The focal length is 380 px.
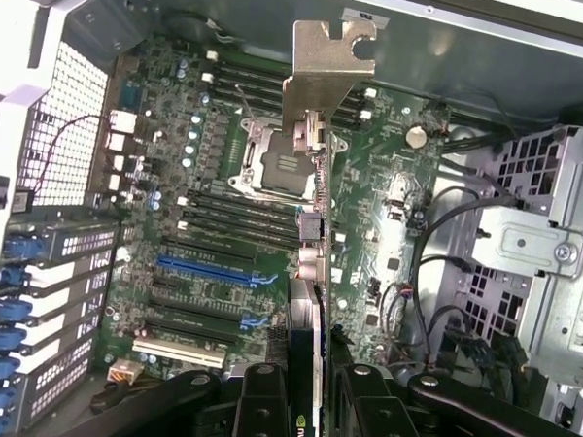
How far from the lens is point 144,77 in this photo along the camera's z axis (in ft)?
1.160

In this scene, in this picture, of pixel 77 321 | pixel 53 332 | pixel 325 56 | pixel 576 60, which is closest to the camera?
pixel 325 56

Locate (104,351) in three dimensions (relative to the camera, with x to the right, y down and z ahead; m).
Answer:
(-0.181, 0.128, 0.364)

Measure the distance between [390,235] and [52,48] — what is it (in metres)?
0.300

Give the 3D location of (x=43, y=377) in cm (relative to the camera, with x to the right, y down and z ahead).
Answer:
(-18.3, 11.7, 27.6)

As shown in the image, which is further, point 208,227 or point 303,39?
point 208,227

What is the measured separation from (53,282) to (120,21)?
19.1 centimetres

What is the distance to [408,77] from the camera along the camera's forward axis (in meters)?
0.331

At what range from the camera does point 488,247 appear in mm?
291

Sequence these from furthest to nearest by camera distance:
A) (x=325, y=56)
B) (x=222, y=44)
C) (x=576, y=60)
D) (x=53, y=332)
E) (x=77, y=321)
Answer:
(x=222, y=44) > (x=77, y=321) > (x=53, y=332) > (x=576, y=60) > (x=325, y=56)

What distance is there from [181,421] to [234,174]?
287 mm

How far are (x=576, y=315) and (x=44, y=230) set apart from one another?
396 millimetres

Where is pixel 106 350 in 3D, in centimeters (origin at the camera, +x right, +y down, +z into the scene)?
(-17.9, 12.7, 36.4)

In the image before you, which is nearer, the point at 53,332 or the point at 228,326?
the point at 53,332

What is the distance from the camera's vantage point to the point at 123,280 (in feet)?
1.192

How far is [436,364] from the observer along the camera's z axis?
33.1 centimetres

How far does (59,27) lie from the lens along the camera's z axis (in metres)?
0.223

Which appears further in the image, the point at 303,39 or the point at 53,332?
the point at 53,332

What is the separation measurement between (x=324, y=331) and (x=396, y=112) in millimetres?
285

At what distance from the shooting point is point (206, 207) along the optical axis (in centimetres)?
35.9

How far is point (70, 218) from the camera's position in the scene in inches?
11.82

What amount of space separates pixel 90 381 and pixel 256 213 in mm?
219

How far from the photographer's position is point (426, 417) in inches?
3.70
